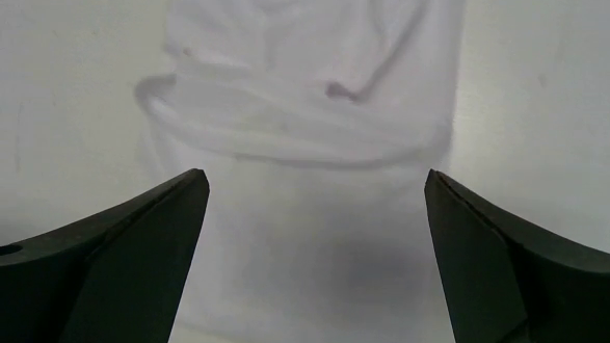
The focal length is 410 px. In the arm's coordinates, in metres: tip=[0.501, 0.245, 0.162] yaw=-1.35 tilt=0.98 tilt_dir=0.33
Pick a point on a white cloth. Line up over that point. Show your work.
White cloth: pixel (315, 23)
Where the gripper would land: (356, 176)
Offset right in the picture ≈ -0.031 m
Offset up in the picture ≈ 0.114 m
Picture right, in the arm's axes = (cos(yaw), sin(yaw)) = (cos(-1.35), sin(-1.35)) = (0.219, -0.976)
Picture up, in the arm's axes = (-sin(yaw), cos(yaw)) = (0.976, 0.219)
Move = offset right × picture right + offset up × picture up = -0.031 × (0.219, -0.976) + 0.114 × (0.976, 0.219) = (0.104, 0.055) m
Target = tip + move = (0.501, 0.245) + (0.104, 0.055) = (0.605, 0.300) m
Distance to move = √(0.104² + 0.055²) = 0.118 m
Lined up before moving (within 0.02 m)? 0.118 ≥ 0.02, so no
